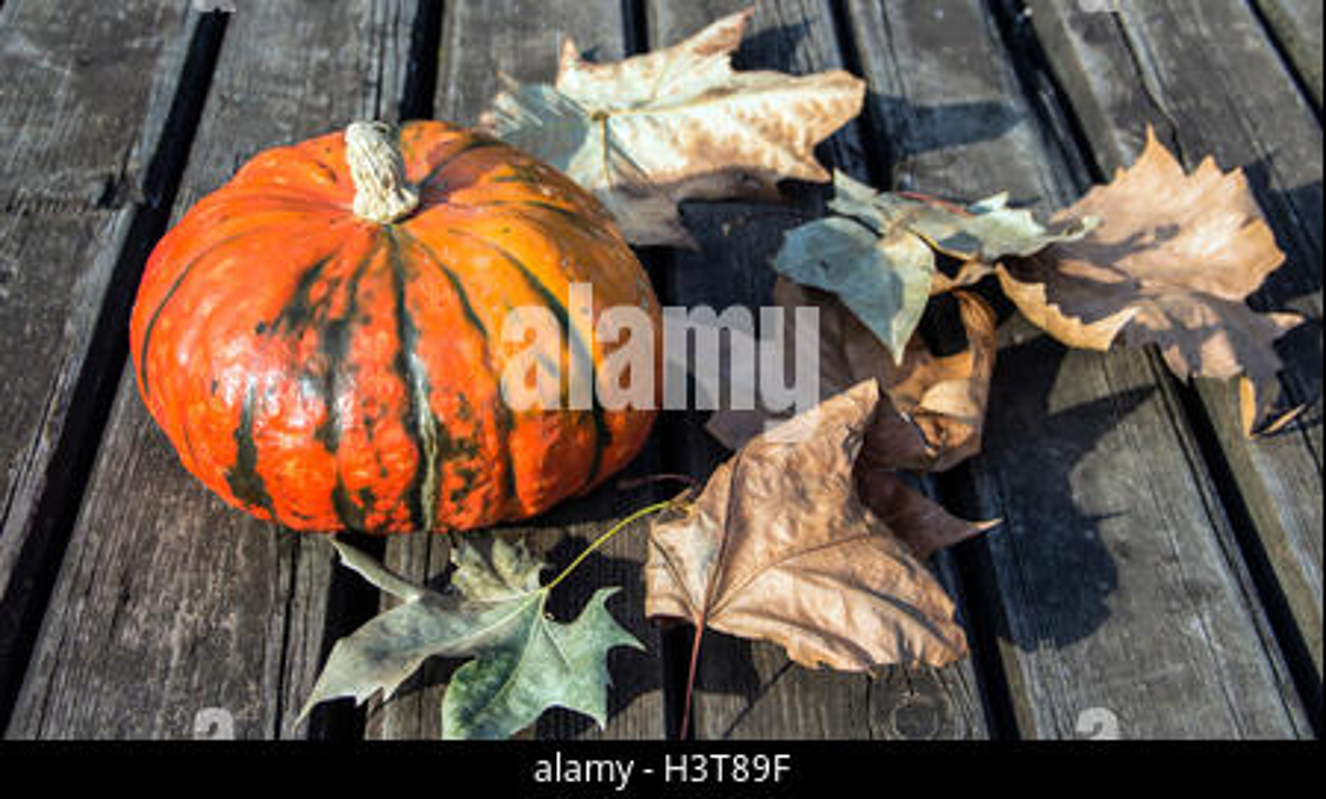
A straight line from the brown dry leaf at pixel (802, 555) to the gray-green leaf at pixel (484, 635) would be 4.8 inches long.
The pumpkin stem at pixel (378, 172) is roughly 0.7 inches across.
The pumpkin at pixel (384, 334) appears at a camera distance of 24.8 inches.
To fit around the pumpkin at pixel (384, 334), the fingers should spread 7.7 inches.
Width-wise, the brown dry leaf at pixel (802, 555) comes in at 4.5 inches.
